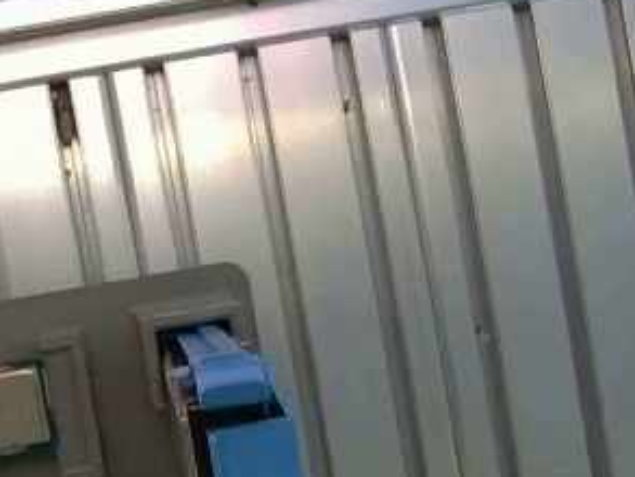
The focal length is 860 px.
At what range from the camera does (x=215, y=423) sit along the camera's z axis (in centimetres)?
19.9

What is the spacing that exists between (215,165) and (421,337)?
113mm

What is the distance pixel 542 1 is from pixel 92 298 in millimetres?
230

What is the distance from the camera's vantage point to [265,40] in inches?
14.34

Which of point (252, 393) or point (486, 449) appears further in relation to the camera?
point (486, 449)

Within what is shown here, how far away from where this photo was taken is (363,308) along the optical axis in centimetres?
37.1

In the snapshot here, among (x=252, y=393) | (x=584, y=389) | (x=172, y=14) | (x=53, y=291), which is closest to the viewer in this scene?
(x=252, y=393)

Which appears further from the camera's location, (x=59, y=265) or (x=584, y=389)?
(x=584, y=389)

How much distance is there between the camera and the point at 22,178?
1.120ft

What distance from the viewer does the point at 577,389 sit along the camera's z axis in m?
0.39

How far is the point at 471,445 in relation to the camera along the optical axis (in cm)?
37.9

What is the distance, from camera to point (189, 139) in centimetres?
35.6

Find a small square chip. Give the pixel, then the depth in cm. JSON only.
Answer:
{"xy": [1, 410], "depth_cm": 31.8}

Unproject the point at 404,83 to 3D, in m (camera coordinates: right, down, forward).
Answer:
(0.035, -0.065, 0.377)

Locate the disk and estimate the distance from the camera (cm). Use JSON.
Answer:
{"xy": [235, 434], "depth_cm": 19.9}

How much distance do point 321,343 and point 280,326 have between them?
0.02m

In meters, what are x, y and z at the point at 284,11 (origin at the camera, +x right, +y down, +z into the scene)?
(-0.014, -0.095, 0.366)

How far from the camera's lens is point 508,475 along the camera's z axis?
0.38m

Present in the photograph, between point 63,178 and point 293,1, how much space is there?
12.3 centimetres
